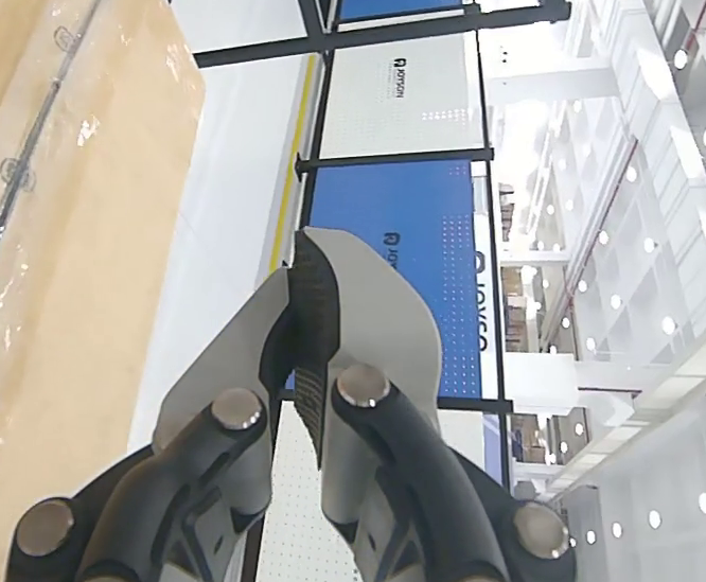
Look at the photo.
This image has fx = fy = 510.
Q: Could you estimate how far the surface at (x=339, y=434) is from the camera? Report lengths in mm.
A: 84
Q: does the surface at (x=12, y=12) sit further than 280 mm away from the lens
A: Nope.
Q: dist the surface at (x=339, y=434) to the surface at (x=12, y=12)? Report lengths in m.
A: 0.185
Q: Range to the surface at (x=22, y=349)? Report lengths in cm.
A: 18.1
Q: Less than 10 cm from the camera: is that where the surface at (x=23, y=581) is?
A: Yep.
